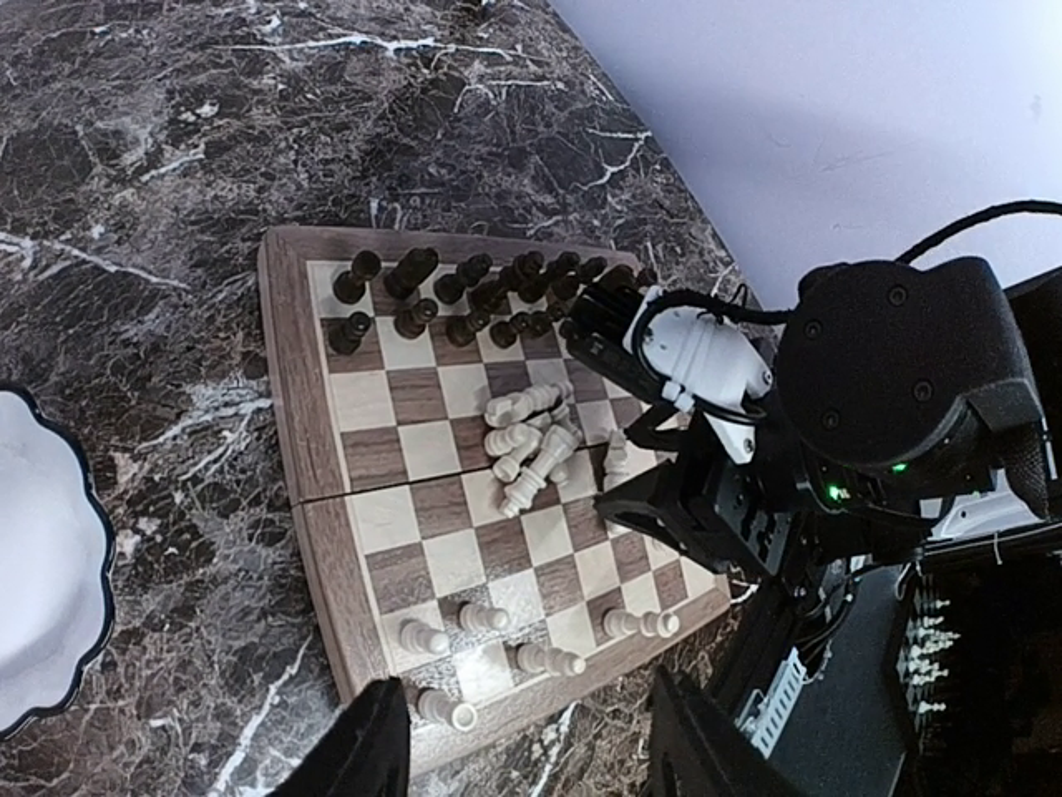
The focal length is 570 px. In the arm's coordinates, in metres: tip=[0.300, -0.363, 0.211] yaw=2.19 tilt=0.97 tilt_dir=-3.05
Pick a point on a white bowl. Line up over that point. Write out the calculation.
White bowl: at (57, 535)
Going straight down, the gripper lands at: (286, 639)
Offset right in the picture ≈ -0.113 m
Offset up in the picture ≈ 0.033 m
Picture right, in the arm's axes = (cos(yaw), sin(yaw)) = (cos(2.19), sin(2.19)) = (-0.580, 0.814)
Picture up, in the arm's axes = (-sin(yaw), cos(yaw)) = (-0.814, -0.580)
Move = offset right × picture right + offset up × picture up = -0.113 × (-0.580, 0.814) + 0.033 × (-0.814, -0.580) = (0.039, -0.111) m
Target = tip + move = (0.300, -0.363) + (0.039, -0.111) = (0.339, -0.474) m
Distance to move = √(0.039² + (-0.111)²) = 0.118 m
Lined up already (within 0.02 m)? 0.118 ≥ 0.02, so no
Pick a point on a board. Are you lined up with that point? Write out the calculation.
Board: at (407, 538)
Going straight down, the gripper lands at: (286, 639)
Offset right in the picture ≈ 0.051 m
Offset up in the picture ≈ 0.053 m
Picture right, in the arm's axes = (cos(yaw), sin(yaw)) = (cos(2.19), sin(2.19)) = (-0.580, 0.814)
Picture up, in the arm's axes = (-sin(yaw), cos(yaw)) = (-0.814, -0.580)
Move = offset right × picture right + offset up × picture up = 0.051 × (-0.580, 0.814) + 0.053 × (-0.814, -0.580) = (-0.073, 0.011) m
Target = tip + move = (0.300, -0.363) + (-0.073, 0.011) = (0.227, -0.352) m
Distance to move = √((-0.073)² + 0.011²) = 0.074 m
Lined up (within 0.02 m)? 0.074 ≥ 0.02, so no
